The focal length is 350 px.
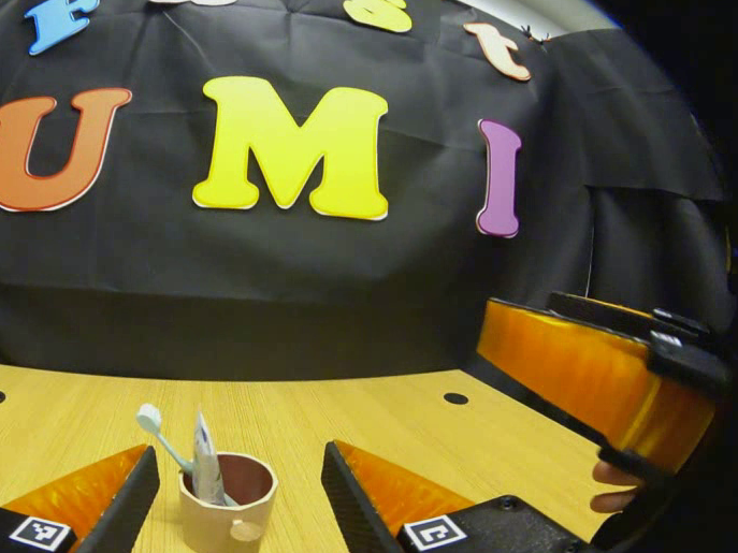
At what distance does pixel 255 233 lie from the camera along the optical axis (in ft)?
1.725

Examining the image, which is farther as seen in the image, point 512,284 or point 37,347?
point 512,284

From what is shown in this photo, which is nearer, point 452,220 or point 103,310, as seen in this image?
point 103,310

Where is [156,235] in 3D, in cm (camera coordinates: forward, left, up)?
(45.8, 32.4, 8.1)

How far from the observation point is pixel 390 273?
64.1 centimetres

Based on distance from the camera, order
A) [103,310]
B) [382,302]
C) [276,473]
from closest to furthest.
1. [276,473]
2. [103,310]
3. [382,302]

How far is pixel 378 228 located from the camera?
623 millimetres

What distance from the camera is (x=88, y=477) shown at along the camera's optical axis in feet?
0.228

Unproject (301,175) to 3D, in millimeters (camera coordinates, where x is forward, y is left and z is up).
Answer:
(551, 103, 194)

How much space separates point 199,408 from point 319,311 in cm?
27.5

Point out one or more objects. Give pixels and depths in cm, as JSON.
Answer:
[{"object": "beige cup", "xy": [221, 527], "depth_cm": 15.4}, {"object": "white toothbrush", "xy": [150, 424], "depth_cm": 15.4}, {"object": "wooden desktop", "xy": [69, 424], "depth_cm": 27.0}, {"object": "toothpaste tube", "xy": [206, 463], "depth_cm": 14.8}]

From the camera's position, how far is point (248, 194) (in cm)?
51.6

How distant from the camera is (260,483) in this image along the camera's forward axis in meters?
0.213

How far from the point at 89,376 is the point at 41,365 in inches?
4.12

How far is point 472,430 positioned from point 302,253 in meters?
0.440

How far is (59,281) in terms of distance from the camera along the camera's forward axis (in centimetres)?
38.2

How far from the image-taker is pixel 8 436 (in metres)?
0.188

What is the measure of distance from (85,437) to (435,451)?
18.49 inches
